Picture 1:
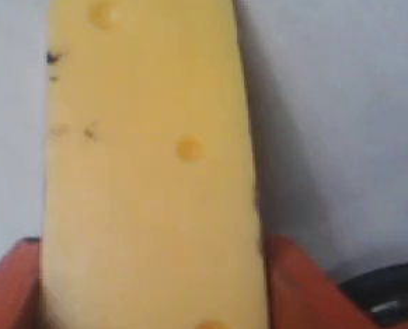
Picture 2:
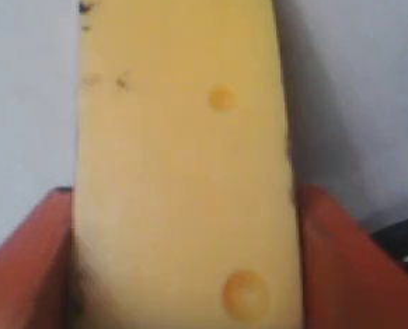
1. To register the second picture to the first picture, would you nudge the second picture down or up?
down
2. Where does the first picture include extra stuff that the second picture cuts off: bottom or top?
top
